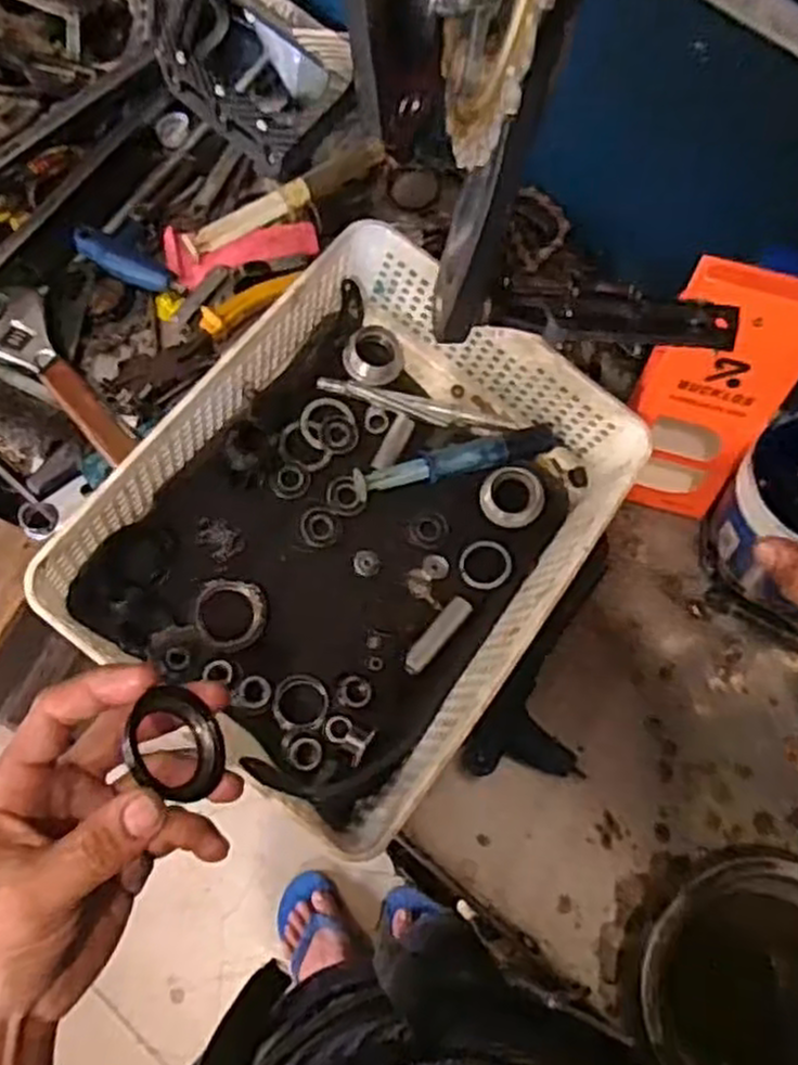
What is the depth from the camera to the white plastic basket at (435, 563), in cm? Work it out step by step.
Edges: (552, 350), (229, 765)
True size across the view: about 33.5 cm
Size in pixels = sqrt((552 - 229)^2 + (765 - 350)^2) = 526 px
Focal length: about 830 px
Distance from the camera = focal length * true size / size in pixels = 830 * 33.5 / 526 = 52.9 cm
